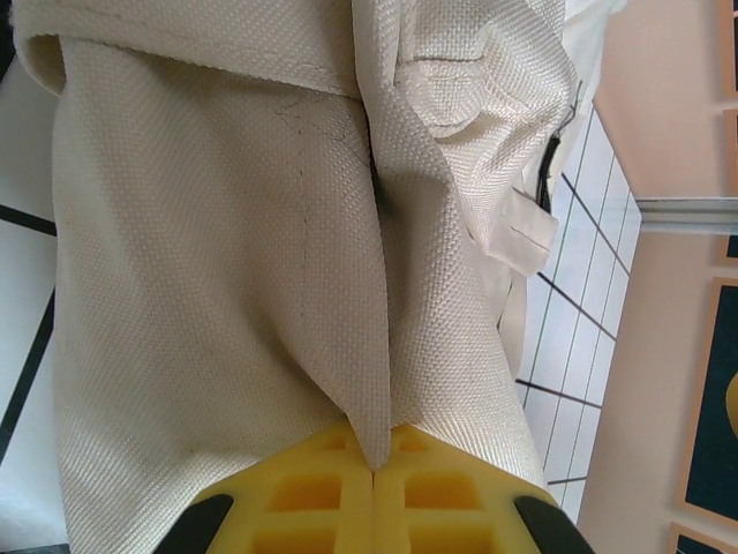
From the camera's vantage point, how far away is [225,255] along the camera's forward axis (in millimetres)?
89

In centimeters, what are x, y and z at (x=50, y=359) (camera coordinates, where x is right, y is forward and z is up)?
(-9.9, 14.2, -2.5)

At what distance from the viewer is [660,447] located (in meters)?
0.639

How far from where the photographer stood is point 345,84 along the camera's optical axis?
86 mm

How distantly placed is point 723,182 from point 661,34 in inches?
12.45

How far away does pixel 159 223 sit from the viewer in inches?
3.27

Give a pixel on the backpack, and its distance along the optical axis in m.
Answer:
[231, 231], 0.089 m

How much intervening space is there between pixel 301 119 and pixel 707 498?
0.760m

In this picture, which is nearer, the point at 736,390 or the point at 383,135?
the point at 383,135

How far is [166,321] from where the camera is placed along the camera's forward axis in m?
0.087

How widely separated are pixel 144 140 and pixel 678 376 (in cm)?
77.0

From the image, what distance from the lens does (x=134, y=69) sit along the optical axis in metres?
0.078

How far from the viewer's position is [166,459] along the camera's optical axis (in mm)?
93

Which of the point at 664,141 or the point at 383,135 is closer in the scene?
the point at 383,135

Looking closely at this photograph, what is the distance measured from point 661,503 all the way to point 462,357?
0.720m

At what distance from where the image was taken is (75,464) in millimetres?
93

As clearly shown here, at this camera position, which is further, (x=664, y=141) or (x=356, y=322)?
(x=664, y=141)

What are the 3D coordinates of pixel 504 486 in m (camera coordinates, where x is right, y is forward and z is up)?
(0.020, 0.067, -0.030)
